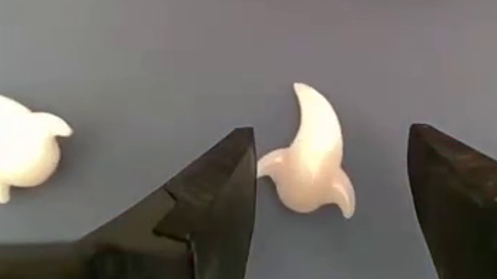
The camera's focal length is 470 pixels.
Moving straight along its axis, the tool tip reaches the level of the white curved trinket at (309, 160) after 0.7 cm.
